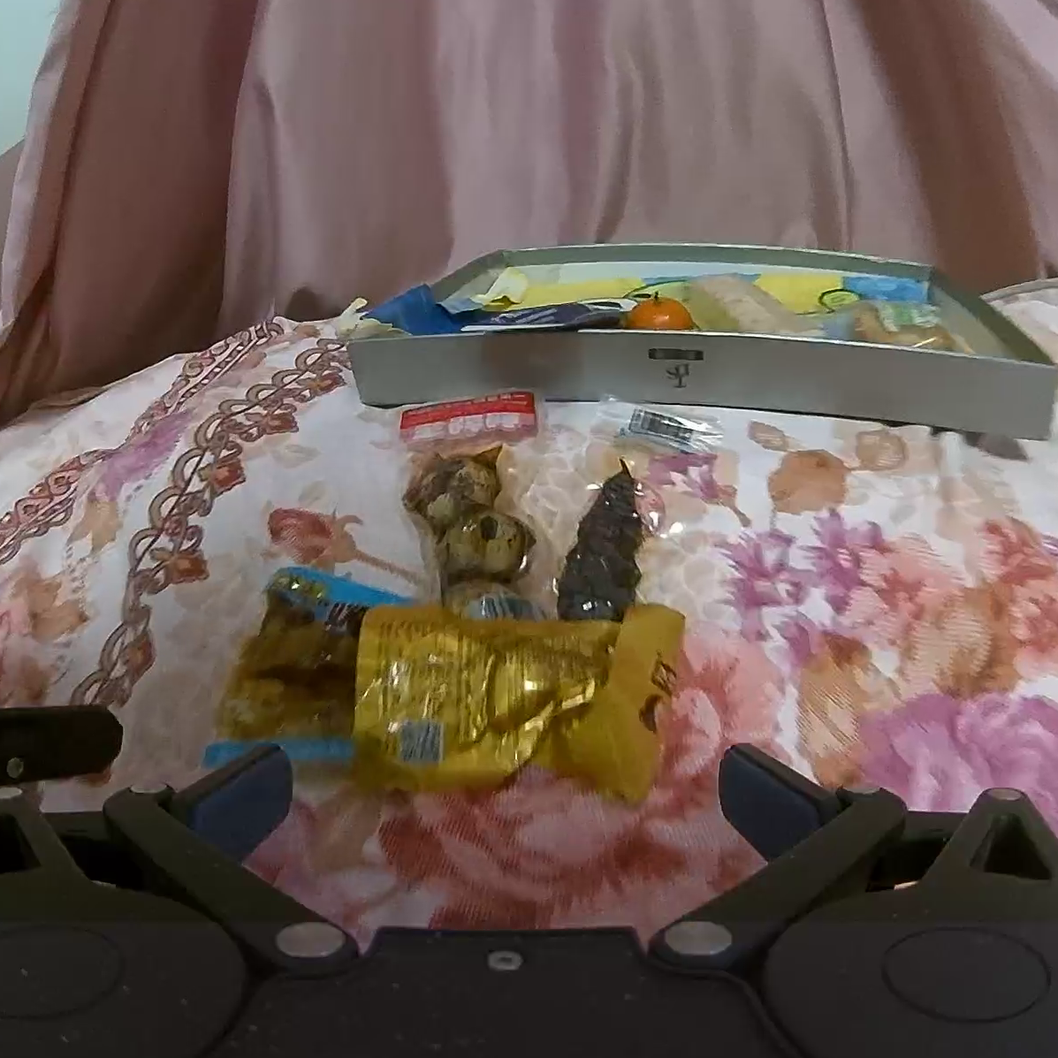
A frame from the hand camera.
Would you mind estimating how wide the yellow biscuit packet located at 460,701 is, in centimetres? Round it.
approx. 7 cm
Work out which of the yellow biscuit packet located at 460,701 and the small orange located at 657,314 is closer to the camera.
the yellow biscuit packet
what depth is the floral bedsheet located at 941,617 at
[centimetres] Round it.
approx. 21 cm
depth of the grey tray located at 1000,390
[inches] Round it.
approx. 9 in
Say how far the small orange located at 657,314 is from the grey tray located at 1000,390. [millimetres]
approx. 177 mm
